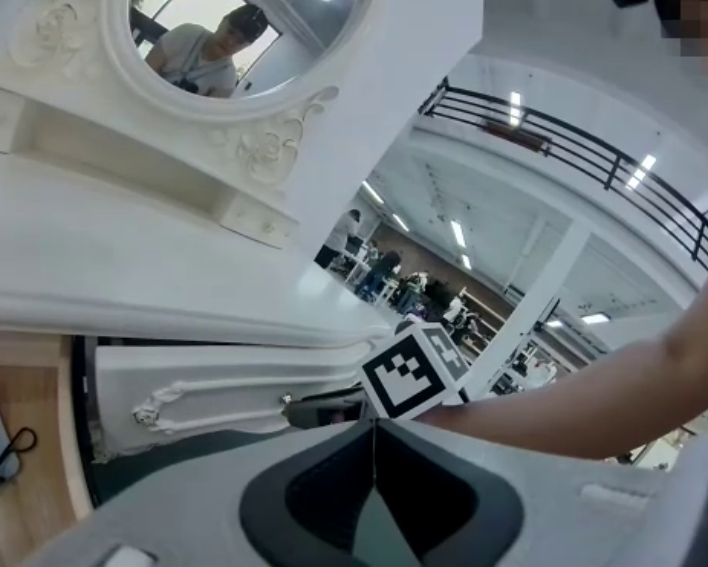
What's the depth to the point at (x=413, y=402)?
15.7 centimeters
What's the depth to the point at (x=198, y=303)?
19.1 centimeters
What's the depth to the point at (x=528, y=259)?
334.6 centimeters
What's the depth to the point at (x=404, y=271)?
462.6 centimeters
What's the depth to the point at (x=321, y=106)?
51.9 centimeters
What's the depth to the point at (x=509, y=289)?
372.3 centimeters
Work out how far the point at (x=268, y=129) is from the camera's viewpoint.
47.4 centimeters
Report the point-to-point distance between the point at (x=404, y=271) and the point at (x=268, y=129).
432.9 centimeters
